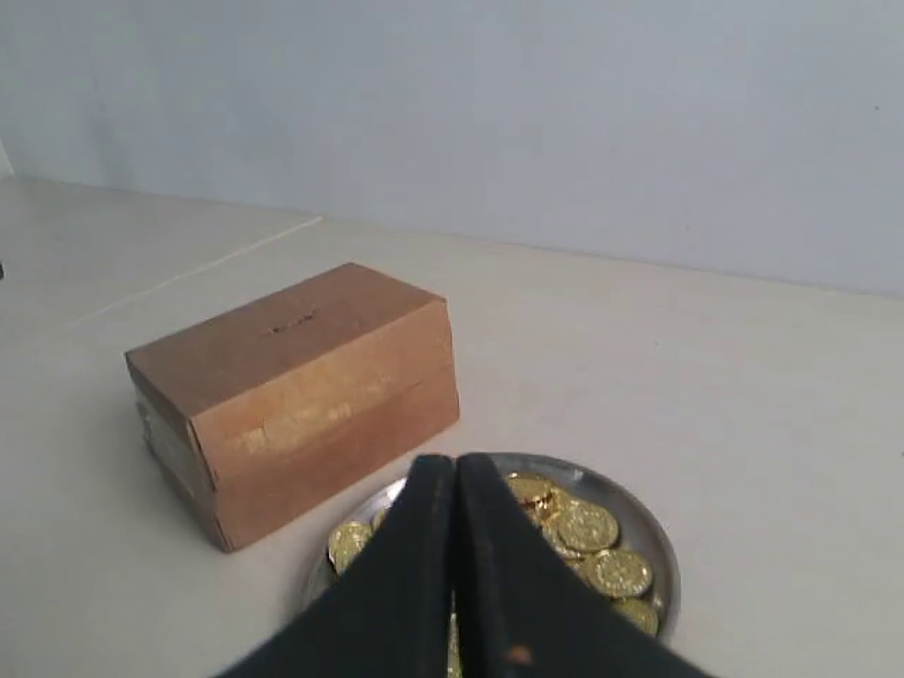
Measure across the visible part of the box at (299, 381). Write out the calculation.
Physical size ≈ 15.7 cm
Opposite edges: (266, 298), (342, 487)
Size in the image = √((342 - 266)² + (487 - 298)²) = 204 px
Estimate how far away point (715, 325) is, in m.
0.618
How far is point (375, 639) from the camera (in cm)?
6.6
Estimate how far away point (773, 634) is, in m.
0.342
